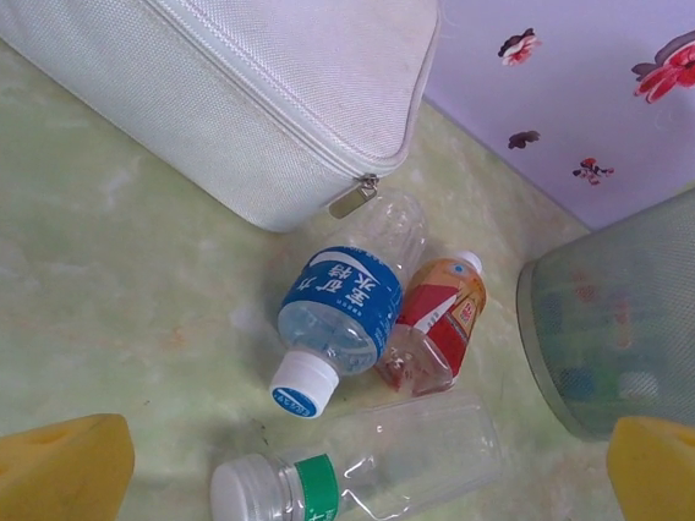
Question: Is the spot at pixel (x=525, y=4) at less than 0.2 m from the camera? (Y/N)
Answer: N

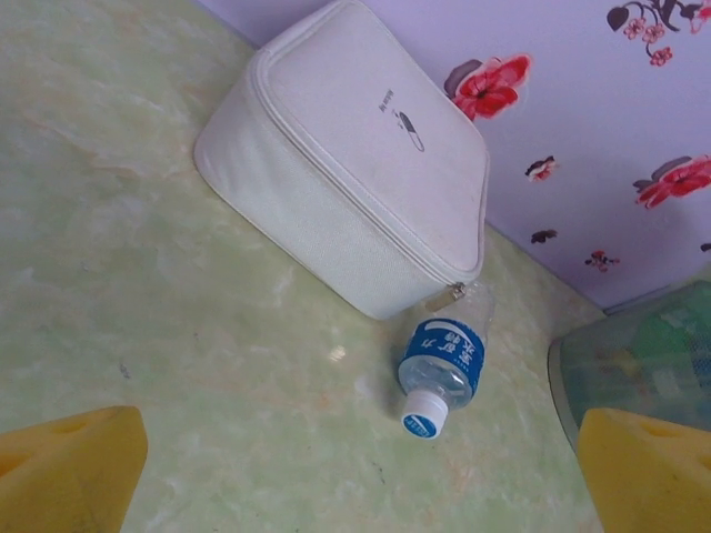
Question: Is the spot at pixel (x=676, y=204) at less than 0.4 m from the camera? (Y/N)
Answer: N

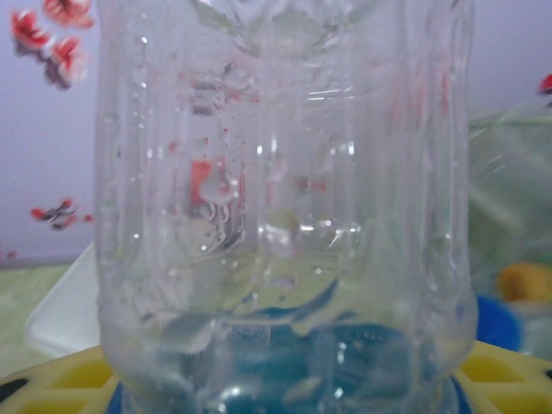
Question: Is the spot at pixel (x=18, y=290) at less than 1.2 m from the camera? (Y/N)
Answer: Y

